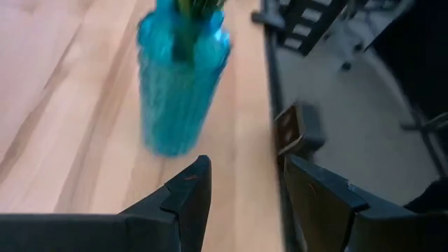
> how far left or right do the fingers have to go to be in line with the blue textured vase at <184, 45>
0.031 meters to the left.
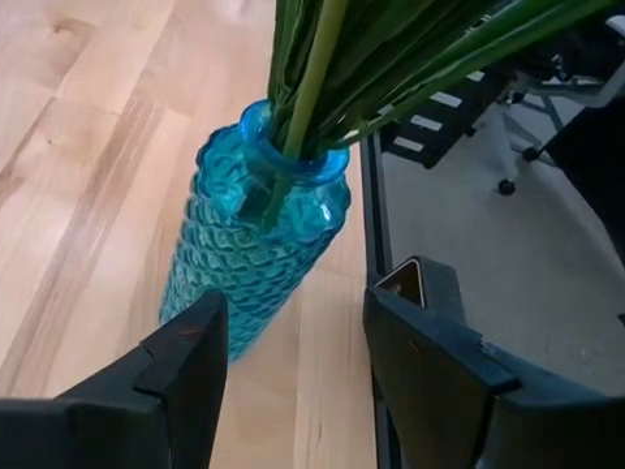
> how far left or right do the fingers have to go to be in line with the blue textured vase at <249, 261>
0.012 meters to the left.
